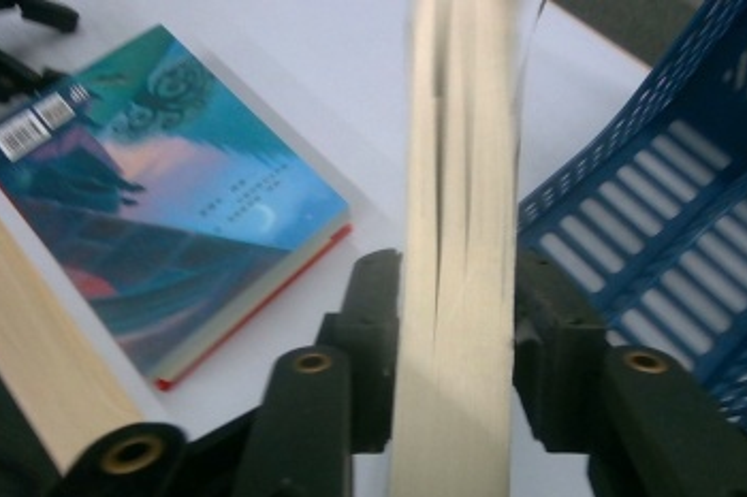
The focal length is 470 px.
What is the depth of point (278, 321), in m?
0.34
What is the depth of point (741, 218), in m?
0.37
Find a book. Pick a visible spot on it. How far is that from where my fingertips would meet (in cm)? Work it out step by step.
Where the fingertips would meet: at (443, 283), depth ≈ 11.2 cm
Book: at (180, 210), depth ≈ 32.1 cm
Ahead = object depth - fingertip depth = 32.1 - 11.2 = 20.9 cm
Right of the fingertips ≈ -16.6 cm
Down from the fingertips ≈ -3.9 cm
Total distance = √(ahead² + right² + down²) = √(20.9² + (-16.6)² + (-3.9)²) = 27.0 cm
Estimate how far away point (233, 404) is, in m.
0.32
